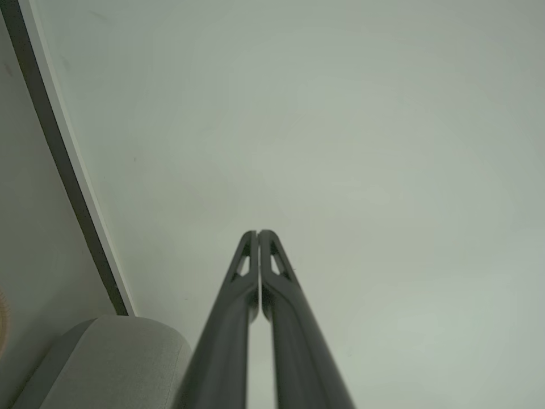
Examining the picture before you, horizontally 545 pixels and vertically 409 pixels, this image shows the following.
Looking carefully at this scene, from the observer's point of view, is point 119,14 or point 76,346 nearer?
point 119,14

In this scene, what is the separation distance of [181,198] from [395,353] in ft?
3.118

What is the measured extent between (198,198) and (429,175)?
1.817 feet

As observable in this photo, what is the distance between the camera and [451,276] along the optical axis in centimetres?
83.7

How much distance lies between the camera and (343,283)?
84.4 cm

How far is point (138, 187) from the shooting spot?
26.33 inches

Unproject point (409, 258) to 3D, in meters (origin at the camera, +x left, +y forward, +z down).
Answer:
(-0.385, 0.799, 0.151)

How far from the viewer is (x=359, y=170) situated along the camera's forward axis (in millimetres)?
665

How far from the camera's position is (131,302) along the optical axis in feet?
2.871

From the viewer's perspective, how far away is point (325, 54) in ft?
1.784

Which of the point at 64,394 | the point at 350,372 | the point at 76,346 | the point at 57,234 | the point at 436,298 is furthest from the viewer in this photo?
the point at 350,372

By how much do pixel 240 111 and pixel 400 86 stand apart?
323 mm

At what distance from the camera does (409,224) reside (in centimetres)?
74.4

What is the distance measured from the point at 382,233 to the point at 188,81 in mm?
597

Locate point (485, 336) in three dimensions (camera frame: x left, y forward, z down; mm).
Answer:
(-752, 985, 464)

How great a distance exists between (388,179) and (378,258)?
0.795 feet

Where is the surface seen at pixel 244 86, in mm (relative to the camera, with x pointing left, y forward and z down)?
(56, 564, -238)

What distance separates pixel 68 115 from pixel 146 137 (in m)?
0.173

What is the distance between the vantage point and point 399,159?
65.4 cm

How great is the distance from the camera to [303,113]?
59.7 cm

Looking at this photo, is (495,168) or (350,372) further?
(350,372)

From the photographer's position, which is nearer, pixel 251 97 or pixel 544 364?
pixel 251 97

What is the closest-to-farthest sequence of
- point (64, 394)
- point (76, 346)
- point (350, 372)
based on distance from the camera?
point (64, 394)
point (76, 346)
point (350, 372)
